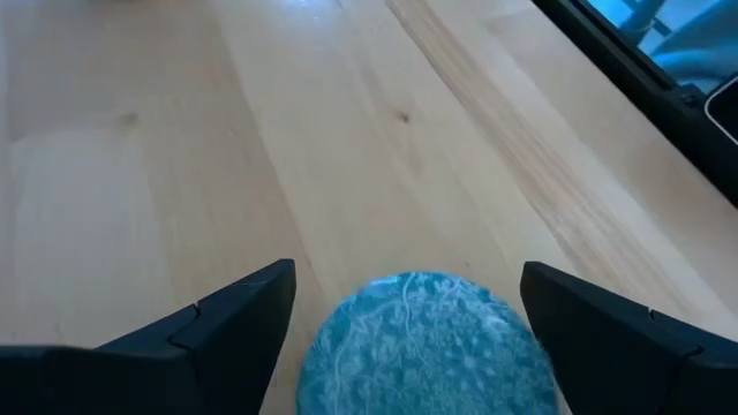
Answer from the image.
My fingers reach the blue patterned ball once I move 0.3 centimetres right, 0.9 centimetres down and 1.9 centimetres back.
